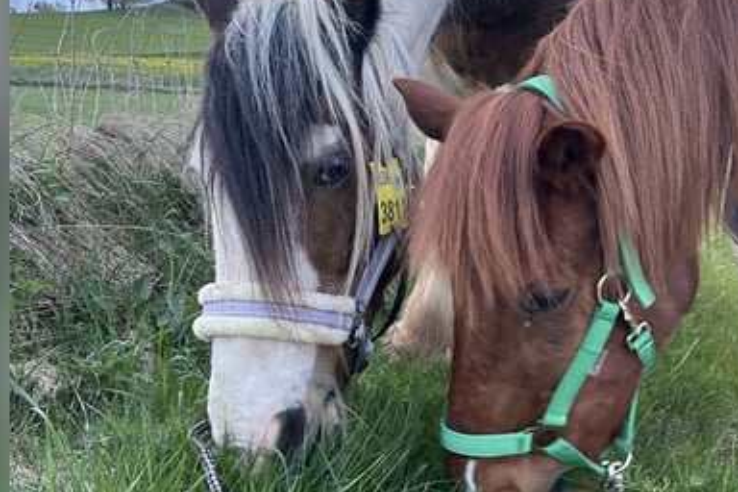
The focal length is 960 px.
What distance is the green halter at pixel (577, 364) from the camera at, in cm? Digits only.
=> 106.5
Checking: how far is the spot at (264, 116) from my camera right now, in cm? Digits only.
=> 120.0
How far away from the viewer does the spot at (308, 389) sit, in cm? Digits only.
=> 118.2
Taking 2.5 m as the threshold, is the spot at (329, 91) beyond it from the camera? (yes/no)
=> No
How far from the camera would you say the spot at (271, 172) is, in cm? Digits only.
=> 118.4
